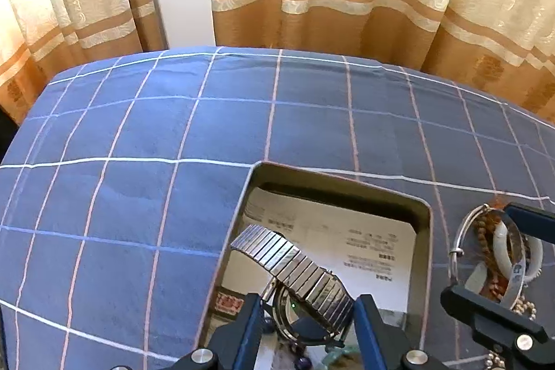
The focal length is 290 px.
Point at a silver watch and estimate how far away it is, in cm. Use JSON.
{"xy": [321, 294], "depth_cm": 11.5}
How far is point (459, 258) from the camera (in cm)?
25.6
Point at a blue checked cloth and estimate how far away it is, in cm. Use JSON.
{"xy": [100, 231], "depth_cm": 22.6}
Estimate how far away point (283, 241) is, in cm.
12.2
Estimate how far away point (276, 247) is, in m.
0.120
